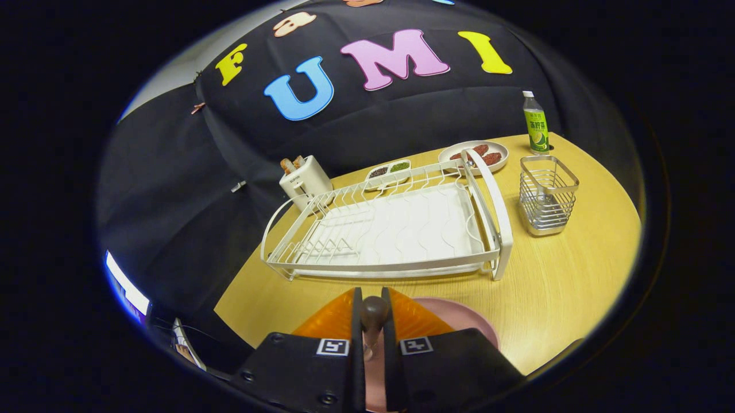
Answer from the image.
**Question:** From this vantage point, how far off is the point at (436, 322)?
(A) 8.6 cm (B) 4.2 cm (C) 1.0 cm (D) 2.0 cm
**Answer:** (A) 8.6 cm

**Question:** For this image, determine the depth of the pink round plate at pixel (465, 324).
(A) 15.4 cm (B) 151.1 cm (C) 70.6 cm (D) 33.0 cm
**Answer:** (A) 15.4 cm

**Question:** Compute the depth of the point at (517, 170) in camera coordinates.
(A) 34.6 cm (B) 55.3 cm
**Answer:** (A) 34.6 cm

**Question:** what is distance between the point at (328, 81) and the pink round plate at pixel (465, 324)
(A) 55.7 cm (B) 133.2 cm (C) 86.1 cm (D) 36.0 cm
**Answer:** (C) 86.1 cm

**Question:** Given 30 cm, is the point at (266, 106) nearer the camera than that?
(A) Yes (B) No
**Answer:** (B) No

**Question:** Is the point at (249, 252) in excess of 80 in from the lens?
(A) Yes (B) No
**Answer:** (B) No

